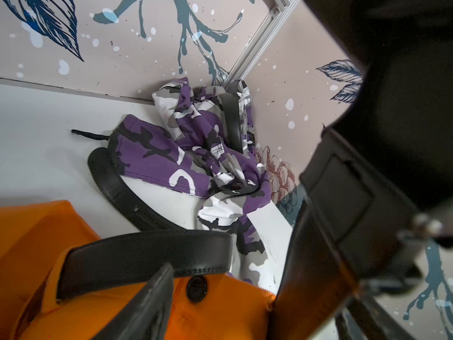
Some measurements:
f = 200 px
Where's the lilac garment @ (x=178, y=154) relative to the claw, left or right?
Left.
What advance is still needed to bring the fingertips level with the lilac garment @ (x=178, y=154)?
Approx. 361 millimetres.
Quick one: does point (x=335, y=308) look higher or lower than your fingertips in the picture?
Lower.
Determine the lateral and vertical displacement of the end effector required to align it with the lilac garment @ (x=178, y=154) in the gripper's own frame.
169 millimetres to the left and 110 millimetres down.
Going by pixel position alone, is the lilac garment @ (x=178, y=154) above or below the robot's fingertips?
Above.
